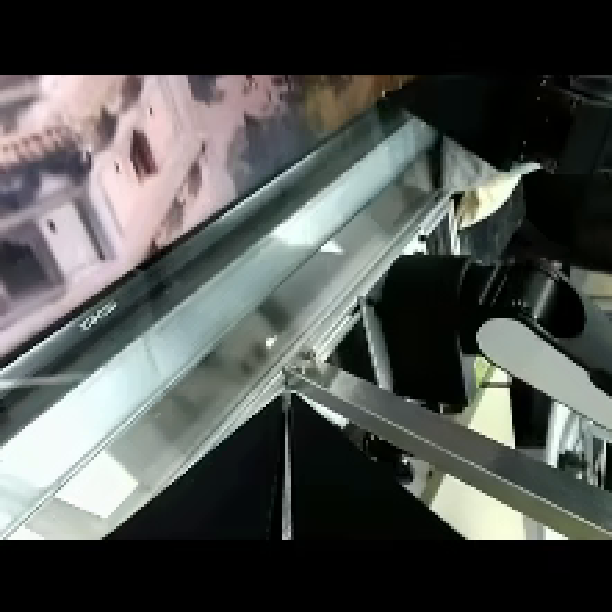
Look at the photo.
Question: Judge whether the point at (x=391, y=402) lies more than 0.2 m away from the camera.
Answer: yes

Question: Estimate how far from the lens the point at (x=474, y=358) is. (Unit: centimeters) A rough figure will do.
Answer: 62 cm

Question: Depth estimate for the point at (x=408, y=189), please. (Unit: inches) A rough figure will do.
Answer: 27 in

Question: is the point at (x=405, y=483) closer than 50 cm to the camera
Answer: no

